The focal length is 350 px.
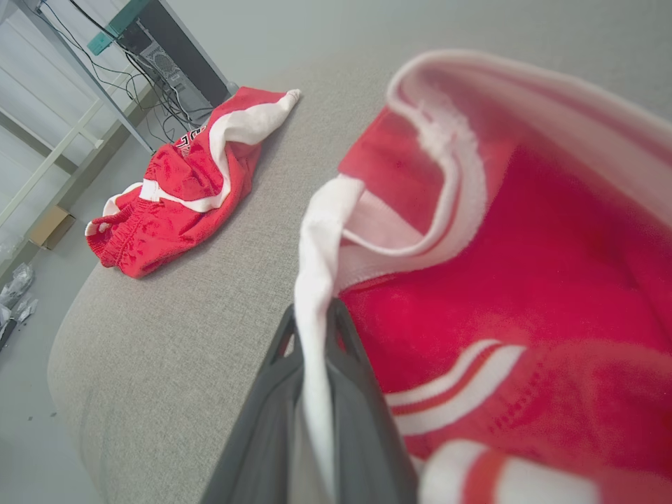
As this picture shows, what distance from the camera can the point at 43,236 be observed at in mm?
1513

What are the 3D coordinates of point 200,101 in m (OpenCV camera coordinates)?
(-0.545, -0.604, 1.397)

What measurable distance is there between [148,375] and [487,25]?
1.101ft

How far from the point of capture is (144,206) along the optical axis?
0.302 meters

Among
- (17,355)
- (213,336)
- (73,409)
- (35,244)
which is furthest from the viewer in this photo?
(35,244)

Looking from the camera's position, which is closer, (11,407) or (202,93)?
(11,407)

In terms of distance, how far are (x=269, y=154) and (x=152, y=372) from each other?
0.631 ft

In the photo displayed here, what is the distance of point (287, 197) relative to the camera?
0.242 meters

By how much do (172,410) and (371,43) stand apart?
350 millimetres

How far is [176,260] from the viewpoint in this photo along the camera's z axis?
0.277 m

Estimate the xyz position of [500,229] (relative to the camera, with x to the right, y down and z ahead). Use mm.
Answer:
(62, -8, 136)

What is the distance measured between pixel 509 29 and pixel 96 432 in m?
0.402

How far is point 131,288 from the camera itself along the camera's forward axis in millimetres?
300

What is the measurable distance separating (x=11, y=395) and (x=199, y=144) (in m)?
1.455

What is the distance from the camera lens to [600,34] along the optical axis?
0.188 meters

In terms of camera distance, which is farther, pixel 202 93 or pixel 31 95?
pixel 31 95

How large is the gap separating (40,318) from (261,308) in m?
1.594

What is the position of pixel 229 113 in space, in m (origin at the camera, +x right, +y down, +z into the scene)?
(-0.084, -0.108, 0.273)

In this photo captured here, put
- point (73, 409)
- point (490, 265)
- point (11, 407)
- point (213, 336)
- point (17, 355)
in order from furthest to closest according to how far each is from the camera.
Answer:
point (17, 355)
point (11, 407)
point (73, 409)
point (213, 336)
point (490, 265)

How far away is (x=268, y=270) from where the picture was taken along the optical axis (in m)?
0.209

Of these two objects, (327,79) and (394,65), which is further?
(327,79)

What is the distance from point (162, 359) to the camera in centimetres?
22.3

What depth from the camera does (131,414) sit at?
217 mm
